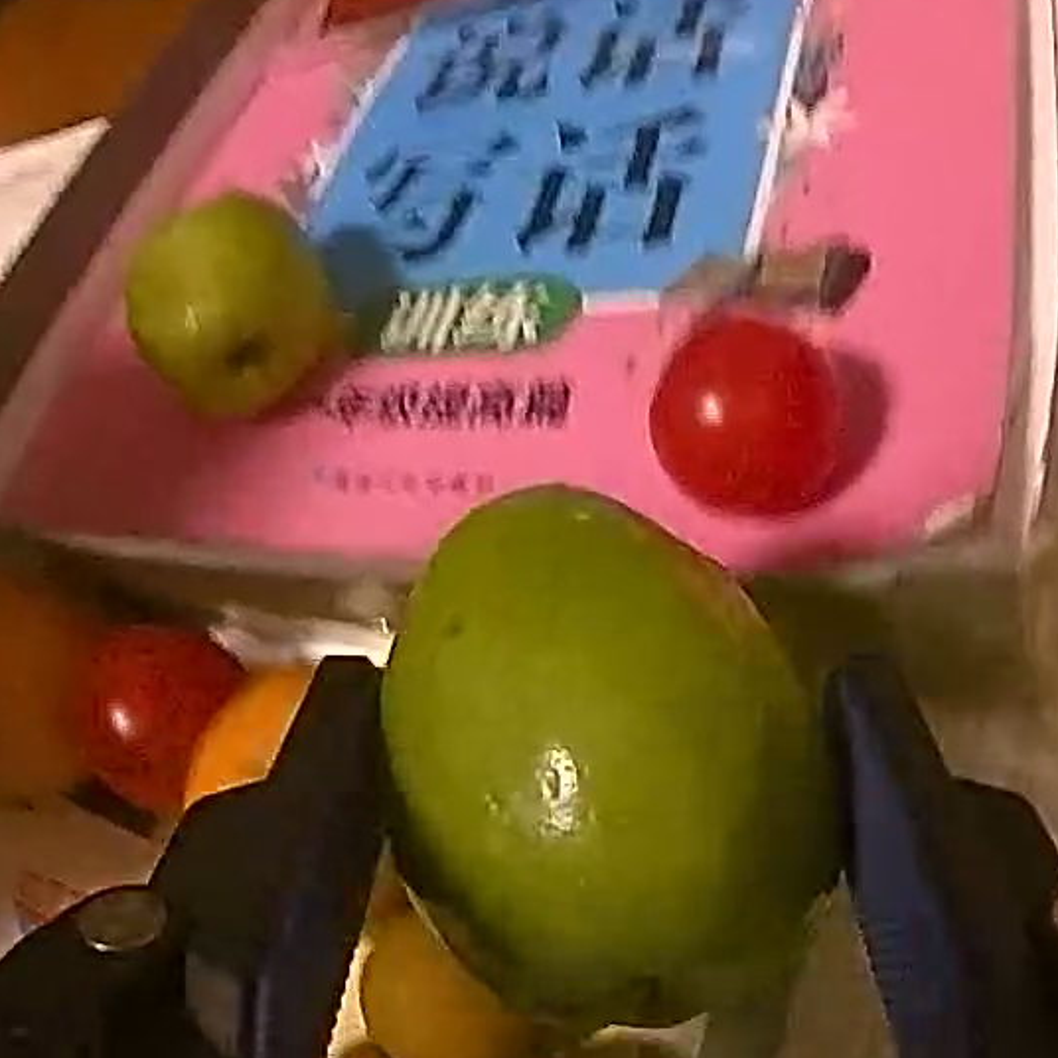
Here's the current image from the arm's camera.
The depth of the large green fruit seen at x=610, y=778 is 9.7 centimeters.
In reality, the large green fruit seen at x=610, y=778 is 3.9 centimeters wide.
